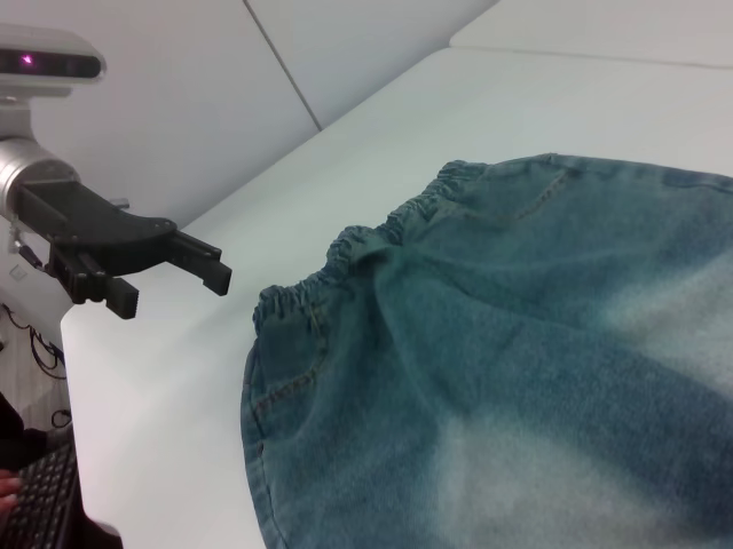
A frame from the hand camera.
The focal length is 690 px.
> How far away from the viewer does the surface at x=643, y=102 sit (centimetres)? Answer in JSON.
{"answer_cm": 58.7}
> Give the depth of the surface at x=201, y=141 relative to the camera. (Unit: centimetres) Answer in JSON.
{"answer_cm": 86.5}
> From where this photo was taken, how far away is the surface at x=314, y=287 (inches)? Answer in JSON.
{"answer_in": 23.0}
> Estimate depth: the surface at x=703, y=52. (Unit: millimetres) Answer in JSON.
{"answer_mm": 599}
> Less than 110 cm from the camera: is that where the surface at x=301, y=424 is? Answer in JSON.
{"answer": true}
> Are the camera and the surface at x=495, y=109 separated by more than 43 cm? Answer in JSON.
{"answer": true}
